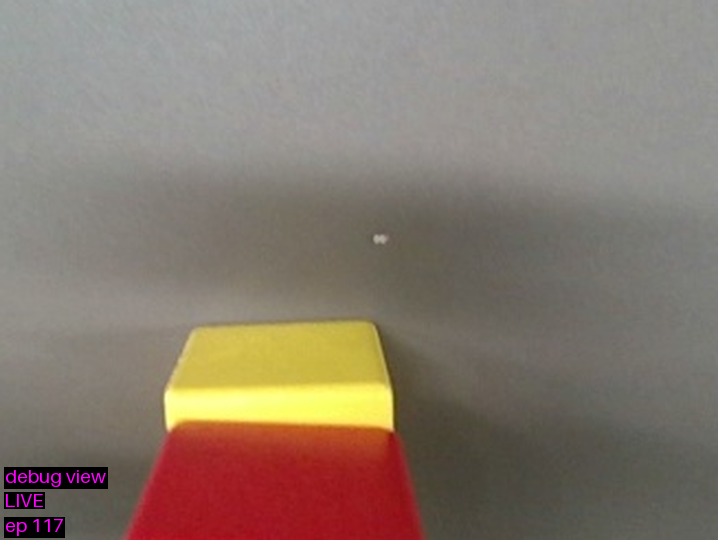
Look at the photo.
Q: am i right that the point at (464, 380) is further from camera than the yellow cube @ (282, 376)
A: yes
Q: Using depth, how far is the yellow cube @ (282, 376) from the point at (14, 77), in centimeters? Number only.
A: 10.2
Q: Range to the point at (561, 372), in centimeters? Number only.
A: 23.8
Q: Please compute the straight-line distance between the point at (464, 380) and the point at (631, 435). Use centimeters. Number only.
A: 5.1
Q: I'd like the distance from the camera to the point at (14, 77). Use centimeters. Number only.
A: 20.9
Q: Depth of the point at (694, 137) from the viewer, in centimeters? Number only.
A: 22.4
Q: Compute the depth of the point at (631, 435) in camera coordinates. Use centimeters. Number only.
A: 24.4
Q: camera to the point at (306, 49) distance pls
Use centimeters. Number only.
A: 21.2
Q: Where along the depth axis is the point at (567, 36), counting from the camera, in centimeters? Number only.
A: 21.6
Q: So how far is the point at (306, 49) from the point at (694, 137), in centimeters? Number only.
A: 10.3
